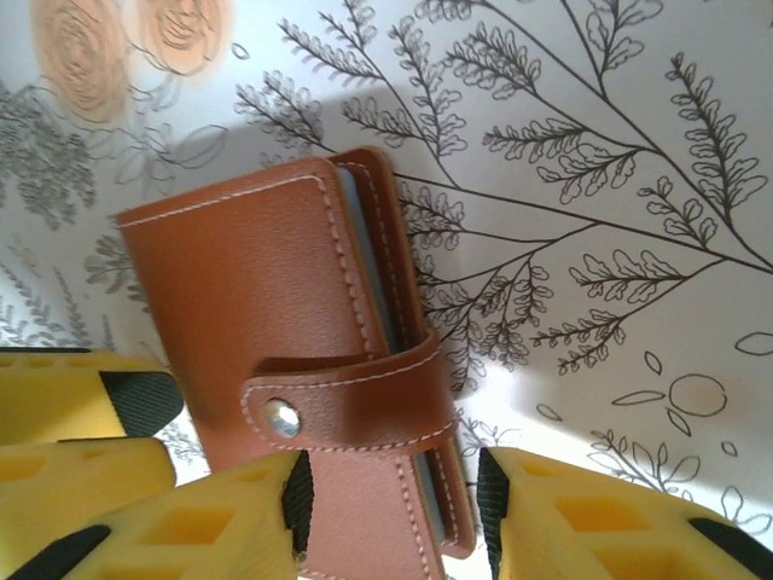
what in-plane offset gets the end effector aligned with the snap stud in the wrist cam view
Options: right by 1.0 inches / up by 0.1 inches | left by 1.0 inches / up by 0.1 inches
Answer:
left by 1.0 inches / up by 0.1 inches
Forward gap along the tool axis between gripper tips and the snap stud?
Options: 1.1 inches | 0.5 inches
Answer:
0.5 inches
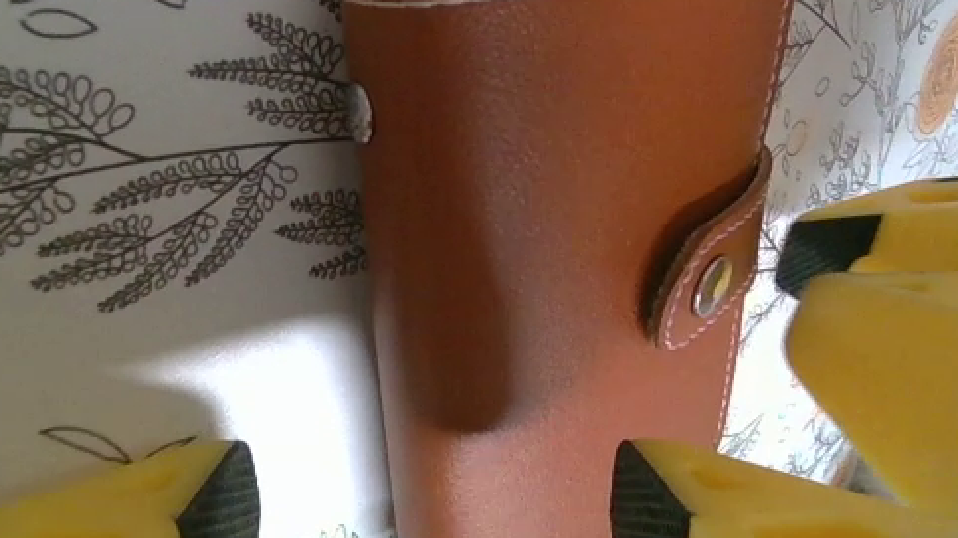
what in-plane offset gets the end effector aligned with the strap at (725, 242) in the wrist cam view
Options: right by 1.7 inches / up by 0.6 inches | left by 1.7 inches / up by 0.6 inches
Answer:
right by 1.7 inches / up by 0.6 inches
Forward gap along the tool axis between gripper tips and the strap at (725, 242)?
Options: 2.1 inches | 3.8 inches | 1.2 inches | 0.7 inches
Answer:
1.2 inches
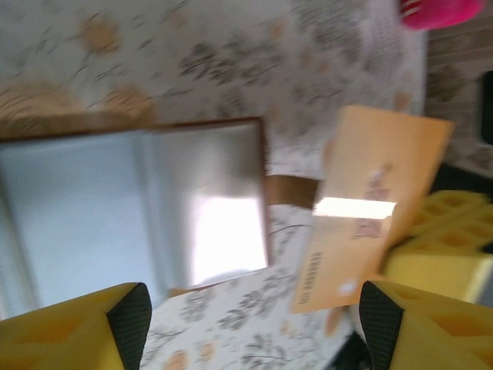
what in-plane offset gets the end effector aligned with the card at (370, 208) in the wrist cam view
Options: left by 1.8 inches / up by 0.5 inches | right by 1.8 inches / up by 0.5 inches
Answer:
right by 1.8 inches / up by 0.5 inches
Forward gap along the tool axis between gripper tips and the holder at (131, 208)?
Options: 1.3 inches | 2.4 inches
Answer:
2.4 inches
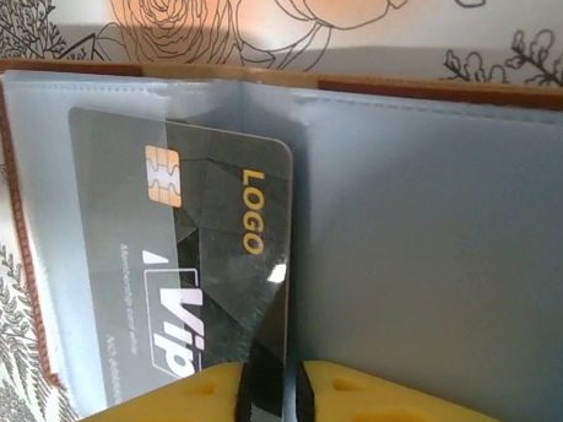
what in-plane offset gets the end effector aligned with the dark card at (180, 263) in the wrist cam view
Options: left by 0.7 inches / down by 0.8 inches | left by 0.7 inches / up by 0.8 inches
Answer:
left by 0.7 inches / up by 0.8 inches
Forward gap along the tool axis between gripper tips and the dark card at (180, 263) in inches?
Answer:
0.4 inches.
